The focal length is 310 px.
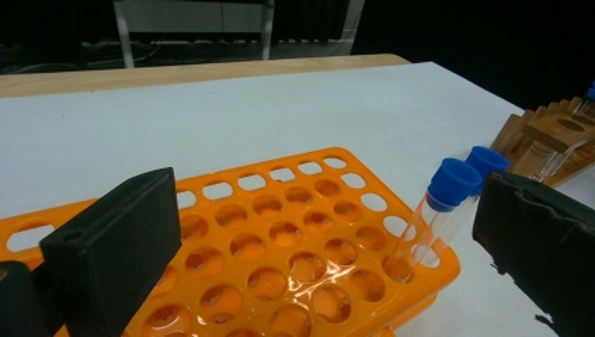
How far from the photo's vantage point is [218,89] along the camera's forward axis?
0.384m

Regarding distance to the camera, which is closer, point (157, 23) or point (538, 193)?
point (538, 193)

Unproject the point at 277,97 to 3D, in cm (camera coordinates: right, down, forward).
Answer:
(-2.6, -9.2, 39.2)

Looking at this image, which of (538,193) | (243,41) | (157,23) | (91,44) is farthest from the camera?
(243,41)

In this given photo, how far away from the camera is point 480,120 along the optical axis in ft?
1.483

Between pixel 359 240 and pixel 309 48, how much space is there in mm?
2448

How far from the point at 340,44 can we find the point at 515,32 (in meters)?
1.836

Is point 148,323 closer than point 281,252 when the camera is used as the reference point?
Yes

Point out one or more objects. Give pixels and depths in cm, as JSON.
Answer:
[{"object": "orange rack", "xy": [281, 267], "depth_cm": 15.3}]

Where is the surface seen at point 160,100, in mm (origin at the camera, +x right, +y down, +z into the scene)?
(-154, -77, 340)

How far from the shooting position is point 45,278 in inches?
2.18

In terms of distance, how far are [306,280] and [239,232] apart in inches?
1.72

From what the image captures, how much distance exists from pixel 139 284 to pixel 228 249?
3.49 inches

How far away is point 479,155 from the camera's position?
136mm

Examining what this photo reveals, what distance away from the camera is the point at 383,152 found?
13.34 inches

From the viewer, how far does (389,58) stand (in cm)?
67.0

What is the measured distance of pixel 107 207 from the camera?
0.215 feet

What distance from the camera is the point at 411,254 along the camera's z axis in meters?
0.155
